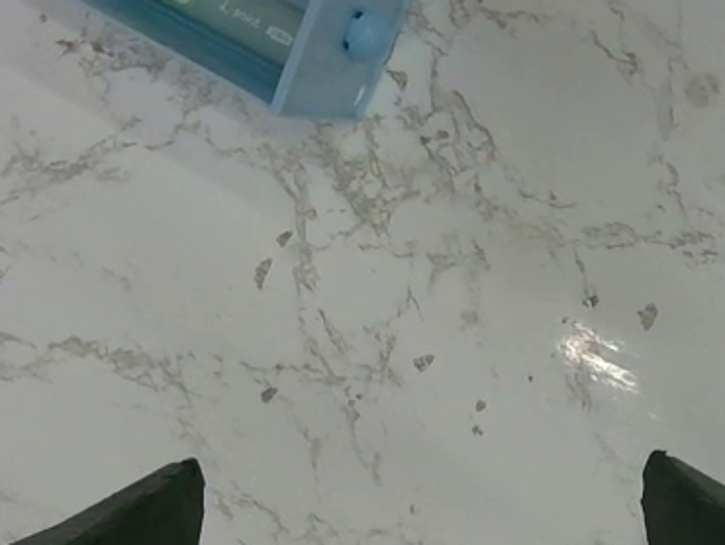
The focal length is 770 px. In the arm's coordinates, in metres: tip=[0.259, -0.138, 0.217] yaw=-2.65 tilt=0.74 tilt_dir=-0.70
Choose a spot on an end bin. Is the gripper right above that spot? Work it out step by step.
End bin: pixel (320, 59)
Spot straight below the gripper: (574, 330)
Offset right in the image ≈ -0.089 m
Offset up in the image ≈ 0.108 m
Image right, in the arm's axes = (cos(yaw), sin(yaw)) = (cos(-2.65), sin(-2.65)) = (-0.882, -0.472)
Image up, in the arm's axes = (-sin(yaw), cos(yaw)) = (0.472, -0.882)
Move = offset right × image right + offset up × image up = -0.089 × (-0.882, -0.472) + 0.108 × (0.472, -0.882) = (0.129, -0.053) m
Target = tip + move = (0.259, -0.138) + (0.129, -0.053) = (0.388, -0.191) m
Length of the move = √(0.129² + (-0.053)²) = 0.139 m
Lined up (within 0.02 m)? 0.139 ≥ 0.02, so no
